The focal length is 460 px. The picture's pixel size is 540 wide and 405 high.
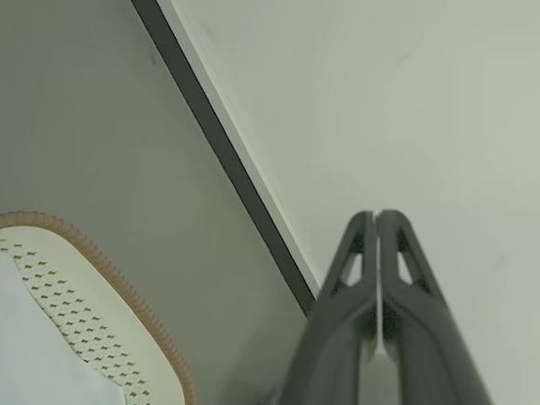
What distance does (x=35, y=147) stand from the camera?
23.00 inches

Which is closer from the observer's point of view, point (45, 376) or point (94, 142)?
point (45, 376)

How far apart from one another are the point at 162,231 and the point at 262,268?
0.859ft

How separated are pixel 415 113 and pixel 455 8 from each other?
0.545 feet

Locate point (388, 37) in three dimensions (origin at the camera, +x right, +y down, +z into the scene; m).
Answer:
(0.172, -0.243, 0.645)

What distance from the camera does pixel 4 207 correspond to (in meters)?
0.543

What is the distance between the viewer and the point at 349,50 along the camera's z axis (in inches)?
26.65

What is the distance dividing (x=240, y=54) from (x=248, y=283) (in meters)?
0.408

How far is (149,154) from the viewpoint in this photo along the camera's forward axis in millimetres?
733

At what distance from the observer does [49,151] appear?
0.597m

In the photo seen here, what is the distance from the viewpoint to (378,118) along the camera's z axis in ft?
2.360

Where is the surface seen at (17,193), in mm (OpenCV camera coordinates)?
(-269, -11, 557)

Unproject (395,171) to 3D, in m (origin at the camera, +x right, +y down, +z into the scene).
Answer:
(0.214, -0.053, 0.760)

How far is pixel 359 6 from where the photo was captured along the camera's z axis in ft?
2.090

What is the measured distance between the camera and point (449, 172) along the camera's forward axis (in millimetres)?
727

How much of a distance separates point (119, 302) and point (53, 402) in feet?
0.396

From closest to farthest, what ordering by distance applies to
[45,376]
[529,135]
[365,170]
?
1. [45,376]
2. [529,135]
3. [365,170]

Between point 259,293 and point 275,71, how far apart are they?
16.39 inches

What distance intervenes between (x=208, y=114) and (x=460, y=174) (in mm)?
442

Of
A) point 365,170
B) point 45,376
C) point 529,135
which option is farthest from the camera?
point 365,170

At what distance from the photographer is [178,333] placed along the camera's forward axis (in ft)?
2.331

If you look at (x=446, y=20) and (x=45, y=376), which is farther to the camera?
(x=446, y=20)

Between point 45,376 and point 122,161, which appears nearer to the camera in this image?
point 45,376
